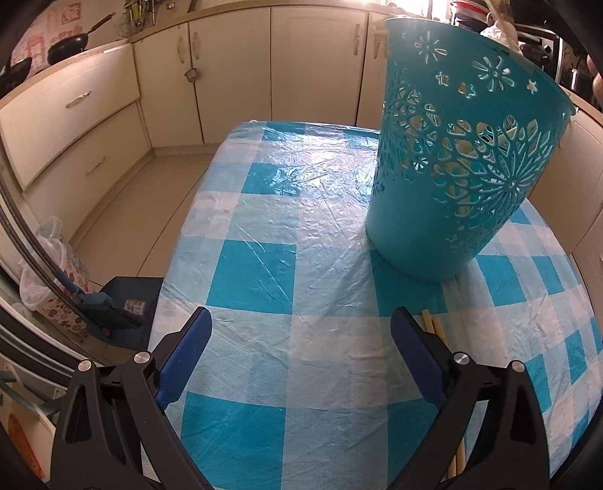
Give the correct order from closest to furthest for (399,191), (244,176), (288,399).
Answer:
1. (288,399)
2. (399,191)
3. (244,176)

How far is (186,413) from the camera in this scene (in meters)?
0.088

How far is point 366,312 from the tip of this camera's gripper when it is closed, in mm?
43

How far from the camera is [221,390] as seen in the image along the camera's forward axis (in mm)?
101

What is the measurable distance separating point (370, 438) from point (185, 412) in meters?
0.099

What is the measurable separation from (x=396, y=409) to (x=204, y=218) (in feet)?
0.641

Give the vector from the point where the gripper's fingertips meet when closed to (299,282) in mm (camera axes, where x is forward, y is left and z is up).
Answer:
(19, 0, 11)

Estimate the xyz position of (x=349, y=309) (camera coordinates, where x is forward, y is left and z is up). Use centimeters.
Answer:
(13.8, -3.1, -4.0)

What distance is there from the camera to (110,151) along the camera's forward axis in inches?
29.78

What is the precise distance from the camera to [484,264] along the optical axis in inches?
6.42

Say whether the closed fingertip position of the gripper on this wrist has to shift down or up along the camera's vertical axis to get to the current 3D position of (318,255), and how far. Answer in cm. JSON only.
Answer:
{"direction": "up", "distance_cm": 2.7}

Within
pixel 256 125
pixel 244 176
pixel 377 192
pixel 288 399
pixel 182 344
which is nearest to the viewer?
pixel 182 344

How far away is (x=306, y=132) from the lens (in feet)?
0.963

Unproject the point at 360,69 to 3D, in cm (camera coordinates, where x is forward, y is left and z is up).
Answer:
(68.6, -23.5, 67.8)

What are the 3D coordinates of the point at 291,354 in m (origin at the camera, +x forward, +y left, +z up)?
(0.118, 0.005, -0.060)

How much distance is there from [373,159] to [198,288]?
0.783 ft

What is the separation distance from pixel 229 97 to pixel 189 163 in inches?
15.96

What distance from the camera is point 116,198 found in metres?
0.877

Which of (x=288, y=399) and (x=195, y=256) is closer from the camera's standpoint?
(x=288, y=399)

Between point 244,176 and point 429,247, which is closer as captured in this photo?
point 429,247

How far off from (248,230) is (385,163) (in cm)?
11.1

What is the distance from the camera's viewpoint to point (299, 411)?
97 mm

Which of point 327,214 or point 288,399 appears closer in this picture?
point 288,399

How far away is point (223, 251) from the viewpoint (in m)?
0.162

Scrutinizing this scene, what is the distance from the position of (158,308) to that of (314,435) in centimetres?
12.2

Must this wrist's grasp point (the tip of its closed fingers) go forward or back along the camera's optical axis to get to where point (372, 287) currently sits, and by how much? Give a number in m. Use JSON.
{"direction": "forward", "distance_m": 0.019}

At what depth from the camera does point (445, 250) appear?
12.4 cm
